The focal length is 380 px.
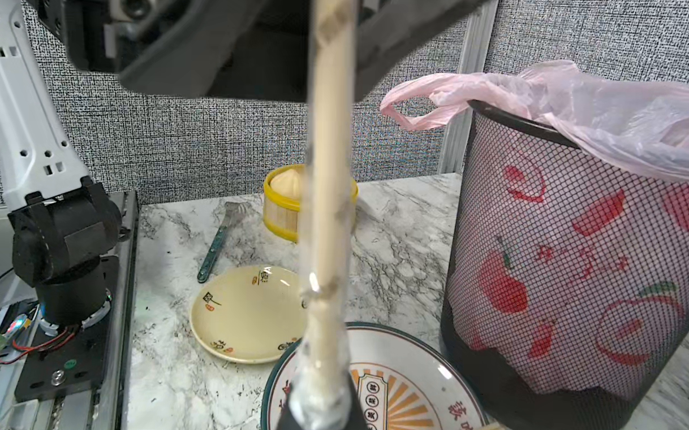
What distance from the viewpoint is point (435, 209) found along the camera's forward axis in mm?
775

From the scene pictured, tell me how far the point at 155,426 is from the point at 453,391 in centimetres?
27.8

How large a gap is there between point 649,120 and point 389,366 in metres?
0.337

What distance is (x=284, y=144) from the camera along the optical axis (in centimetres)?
80.1

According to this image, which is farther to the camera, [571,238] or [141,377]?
[141,377]

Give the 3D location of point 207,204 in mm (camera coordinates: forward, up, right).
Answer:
(689, 20, -257)

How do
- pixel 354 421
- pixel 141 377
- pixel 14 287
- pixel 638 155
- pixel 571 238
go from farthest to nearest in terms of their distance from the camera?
pixel 14 287 > pixel 141 377 > pixel 571 238 > pixel 638 155 > pixel 354 421

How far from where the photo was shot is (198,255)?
559mm

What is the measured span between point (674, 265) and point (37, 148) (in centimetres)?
52.3

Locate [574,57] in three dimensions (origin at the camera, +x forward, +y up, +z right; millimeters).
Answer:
(704, 274, 421)

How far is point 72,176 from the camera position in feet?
1.162

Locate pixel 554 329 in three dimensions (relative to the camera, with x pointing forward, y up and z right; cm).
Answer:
(33.2, -8.5, 17.1)

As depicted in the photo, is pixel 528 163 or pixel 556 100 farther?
pixel 556 100

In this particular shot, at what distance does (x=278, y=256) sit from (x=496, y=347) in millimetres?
322

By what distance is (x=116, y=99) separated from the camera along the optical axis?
631 mm

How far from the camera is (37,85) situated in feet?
1.076

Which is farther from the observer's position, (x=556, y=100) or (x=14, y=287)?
(x=14, y=287)

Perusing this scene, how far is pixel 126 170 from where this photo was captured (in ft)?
2.261

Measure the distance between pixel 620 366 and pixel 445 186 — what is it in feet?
1.923

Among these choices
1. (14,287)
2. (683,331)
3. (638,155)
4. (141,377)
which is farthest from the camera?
(14,287)

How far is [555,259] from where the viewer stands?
0.306 meters

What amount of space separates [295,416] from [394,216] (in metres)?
0.665

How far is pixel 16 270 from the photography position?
0.358 m
